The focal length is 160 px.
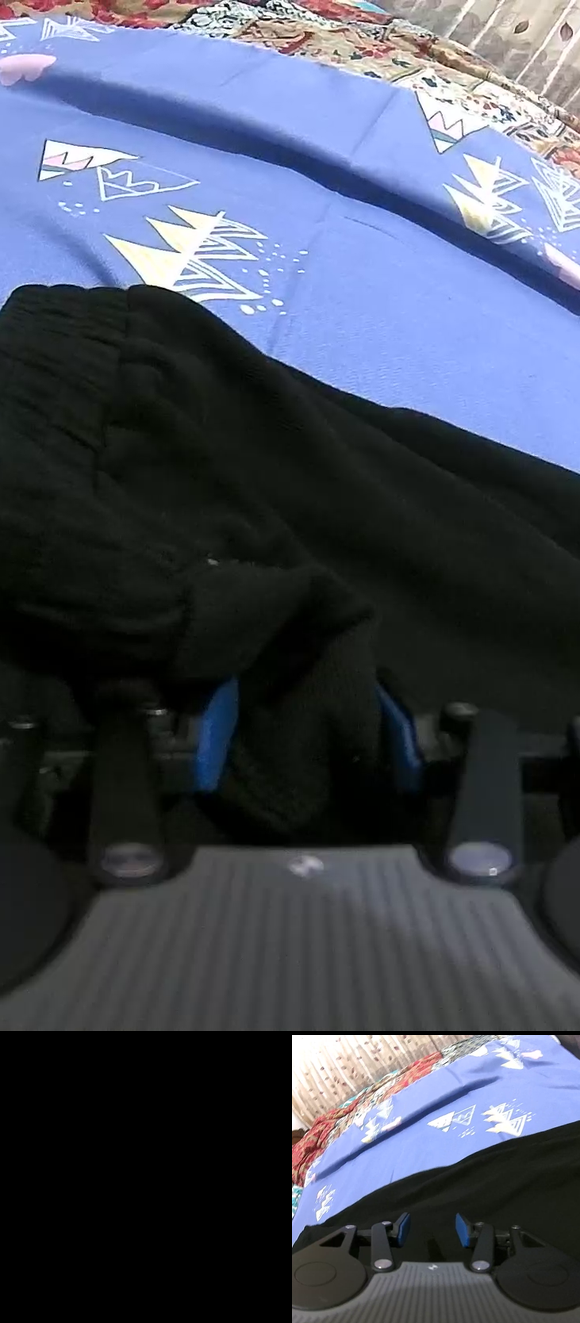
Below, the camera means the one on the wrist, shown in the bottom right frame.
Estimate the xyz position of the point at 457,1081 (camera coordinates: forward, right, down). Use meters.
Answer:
(0.453, 0.067, -0.308)

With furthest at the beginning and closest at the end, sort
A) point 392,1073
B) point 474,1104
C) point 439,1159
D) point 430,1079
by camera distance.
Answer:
1. point 392,1073
2. point 430,1079
3. point 474,1104
4. point 439,1159

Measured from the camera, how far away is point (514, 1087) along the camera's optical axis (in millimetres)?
360

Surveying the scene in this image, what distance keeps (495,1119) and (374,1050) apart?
46.15 inches

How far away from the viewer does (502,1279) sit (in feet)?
0.16

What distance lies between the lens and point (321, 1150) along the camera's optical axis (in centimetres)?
85.8

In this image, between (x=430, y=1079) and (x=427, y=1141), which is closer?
(x=427, y=1141)

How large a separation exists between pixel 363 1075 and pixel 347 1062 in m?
0.19

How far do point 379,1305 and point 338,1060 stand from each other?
1.49 meters

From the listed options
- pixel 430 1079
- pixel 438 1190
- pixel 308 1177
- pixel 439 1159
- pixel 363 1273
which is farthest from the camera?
pixel 308 1177

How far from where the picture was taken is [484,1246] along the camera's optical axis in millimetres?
70

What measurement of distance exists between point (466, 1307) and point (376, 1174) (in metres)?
0.45

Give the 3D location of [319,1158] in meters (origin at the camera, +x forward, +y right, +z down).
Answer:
(0.774, -0.666, -0.118)

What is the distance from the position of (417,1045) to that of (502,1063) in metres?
0.87

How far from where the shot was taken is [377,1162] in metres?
0.49

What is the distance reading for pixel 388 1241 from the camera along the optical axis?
74 millimetres

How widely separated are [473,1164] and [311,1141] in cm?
109.7

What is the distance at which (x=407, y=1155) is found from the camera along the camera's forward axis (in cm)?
41.7

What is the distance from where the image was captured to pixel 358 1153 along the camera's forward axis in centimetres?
59.3

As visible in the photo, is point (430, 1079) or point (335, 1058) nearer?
point (430, 1079)

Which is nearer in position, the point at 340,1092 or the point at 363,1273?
the point at 363,1273

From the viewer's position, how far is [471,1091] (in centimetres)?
44.3

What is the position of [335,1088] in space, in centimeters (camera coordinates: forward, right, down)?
(104.4, -84.5, -76.4)
